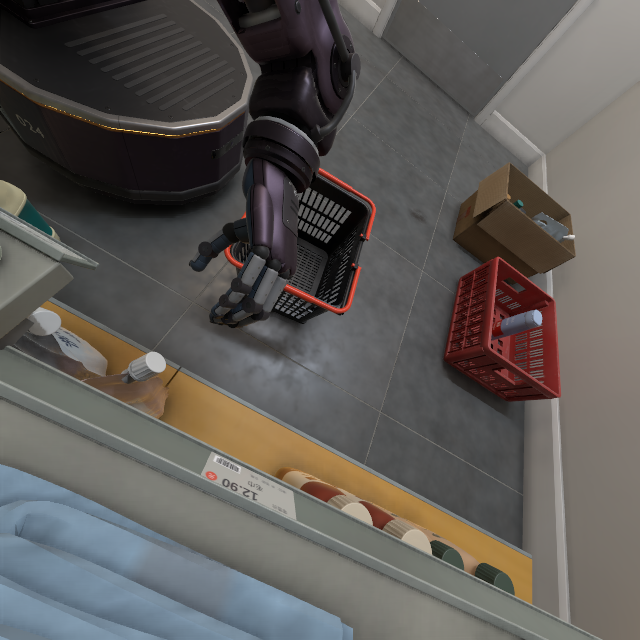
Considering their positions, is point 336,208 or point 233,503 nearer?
point 233,503

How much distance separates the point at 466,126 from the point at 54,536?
2.275m

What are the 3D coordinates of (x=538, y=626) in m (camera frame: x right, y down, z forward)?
(0.143, 0.201, 0.169)

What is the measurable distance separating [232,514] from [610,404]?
1.101 m

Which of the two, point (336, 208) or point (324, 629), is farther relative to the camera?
point (336, 208)

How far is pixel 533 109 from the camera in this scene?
5.208 feet

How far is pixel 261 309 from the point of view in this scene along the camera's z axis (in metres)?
0.218

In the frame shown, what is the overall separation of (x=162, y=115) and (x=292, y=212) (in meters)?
0.484

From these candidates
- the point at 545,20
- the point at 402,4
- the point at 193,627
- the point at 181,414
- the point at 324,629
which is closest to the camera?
the point at 193,627

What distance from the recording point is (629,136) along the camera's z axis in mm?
1213

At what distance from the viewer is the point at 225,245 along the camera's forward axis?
246mm

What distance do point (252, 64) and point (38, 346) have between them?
1.308 meters

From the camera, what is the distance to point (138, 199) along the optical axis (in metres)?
0.601

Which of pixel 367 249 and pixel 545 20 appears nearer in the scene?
pixel 367 249

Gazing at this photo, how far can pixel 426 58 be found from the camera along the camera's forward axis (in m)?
1.600

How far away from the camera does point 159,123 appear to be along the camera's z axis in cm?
47.8

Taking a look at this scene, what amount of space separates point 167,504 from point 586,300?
4.547 feet

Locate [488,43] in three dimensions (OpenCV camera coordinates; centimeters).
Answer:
(95.4, -156.5, 145.8)

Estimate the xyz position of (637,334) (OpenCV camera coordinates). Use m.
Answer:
(0.969, 0.044, 0.786)

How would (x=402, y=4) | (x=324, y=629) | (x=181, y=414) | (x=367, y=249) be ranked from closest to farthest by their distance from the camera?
(x=324, y=629)
(x=181, y=414)
(x=367, y=249)
(x=402, y=4)

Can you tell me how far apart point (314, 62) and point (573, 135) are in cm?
230.0

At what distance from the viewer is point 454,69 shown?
62.55 inches

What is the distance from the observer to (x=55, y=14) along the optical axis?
0.465m
